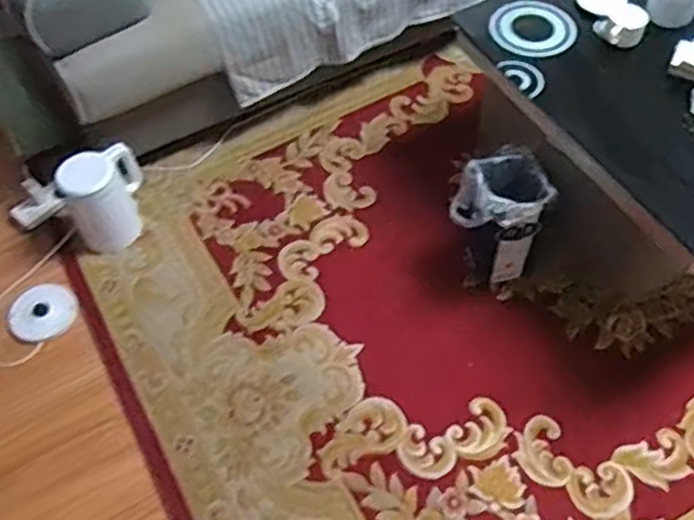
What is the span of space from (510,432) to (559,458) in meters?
0.108

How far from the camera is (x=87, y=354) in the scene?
156.6 centimetres

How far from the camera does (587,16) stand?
4.968 feet

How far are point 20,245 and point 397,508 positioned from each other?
1098 millimetres

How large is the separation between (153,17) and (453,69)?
0.893 metres

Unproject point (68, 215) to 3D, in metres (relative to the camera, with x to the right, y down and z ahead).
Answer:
(-0.695, -0.110, 1.762)

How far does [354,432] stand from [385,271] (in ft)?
1.323

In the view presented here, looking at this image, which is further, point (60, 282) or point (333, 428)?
point (60, 282)

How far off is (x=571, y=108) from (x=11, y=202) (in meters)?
1.342

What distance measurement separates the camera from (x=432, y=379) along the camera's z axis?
153.3 cm

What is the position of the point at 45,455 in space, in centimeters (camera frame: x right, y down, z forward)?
(-61.8, 39.9, 145.2)

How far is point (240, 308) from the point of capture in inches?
64.13

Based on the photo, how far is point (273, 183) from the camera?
1832 millimetres

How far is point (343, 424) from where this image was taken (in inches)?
57.68

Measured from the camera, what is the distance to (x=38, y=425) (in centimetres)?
147.6

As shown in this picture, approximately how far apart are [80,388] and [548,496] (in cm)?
99.6

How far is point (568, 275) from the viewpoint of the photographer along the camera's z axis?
1.601m

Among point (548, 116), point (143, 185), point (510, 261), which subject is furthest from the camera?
point (143, 185)

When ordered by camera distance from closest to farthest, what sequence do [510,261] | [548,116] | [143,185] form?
[548,116] → [510,261] → [143,185]

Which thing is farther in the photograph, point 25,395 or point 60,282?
point 60,282

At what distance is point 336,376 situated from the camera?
152.9 centimetres

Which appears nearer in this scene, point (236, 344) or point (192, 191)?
point (236, 344)

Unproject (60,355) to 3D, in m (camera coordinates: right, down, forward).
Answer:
(-0.637, 0.211, 1.574)
